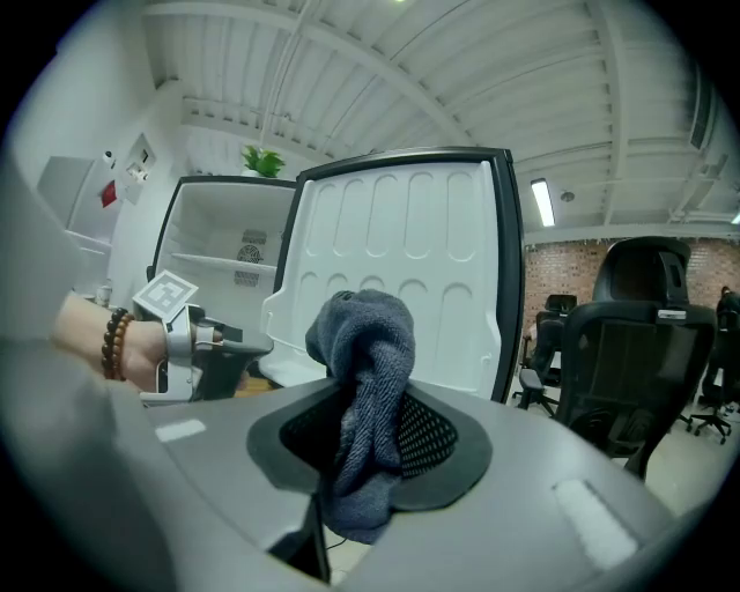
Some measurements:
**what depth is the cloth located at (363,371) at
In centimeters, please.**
8.2 centimeters

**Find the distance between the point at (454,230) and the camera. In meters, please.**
0.216 meters

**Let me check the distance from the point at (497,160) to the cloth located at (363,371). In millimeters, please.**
313 millimeters

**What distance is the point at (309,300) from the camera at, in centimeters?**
29.4 centimeters

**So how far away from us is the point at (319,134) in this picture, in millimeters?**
1715 millimeters

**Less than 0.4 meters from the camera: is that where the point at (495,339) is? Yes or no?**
yes

